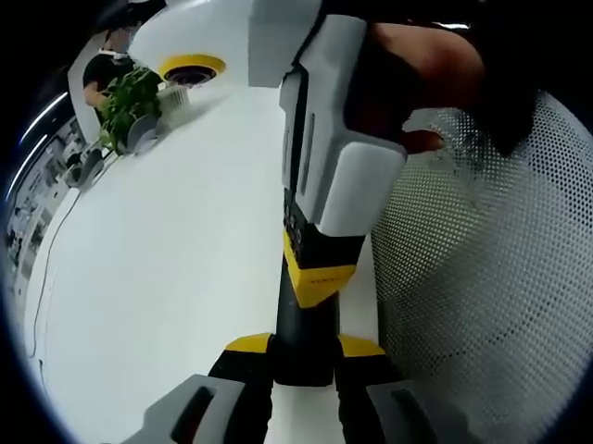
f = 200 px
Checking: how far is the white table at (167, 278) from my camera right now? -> ~14.4 centimetres
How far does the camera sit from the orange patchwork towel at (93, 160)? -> The camera can't see the orange patchwork towel from here.
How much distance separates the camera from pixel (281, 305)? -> ~12.4 centimetres
